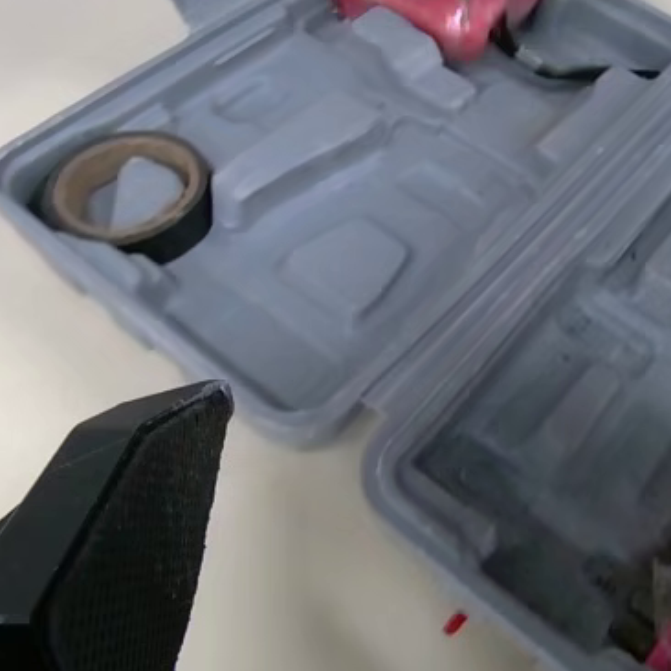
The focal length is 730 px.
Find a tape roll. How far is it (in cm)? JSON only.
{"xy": [173, 231], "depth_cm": 18.8}
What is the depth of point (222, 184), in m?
0.197
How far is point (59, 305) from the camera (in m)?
0.184
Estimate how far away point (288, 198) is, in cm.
20.3
